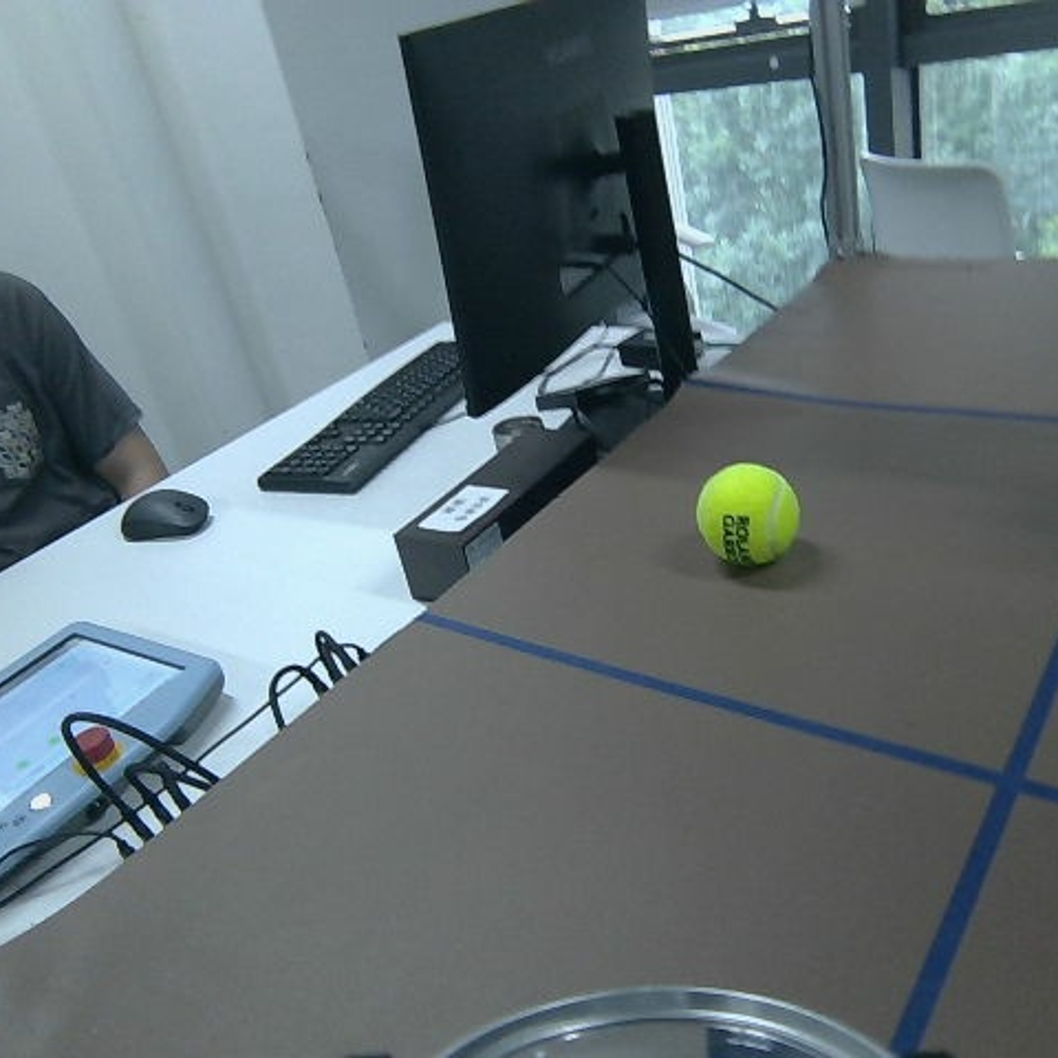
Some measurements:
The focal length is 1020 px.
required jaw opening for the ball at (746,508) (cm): 7
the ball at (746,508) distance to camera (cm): 75
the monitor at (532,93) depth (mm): 918
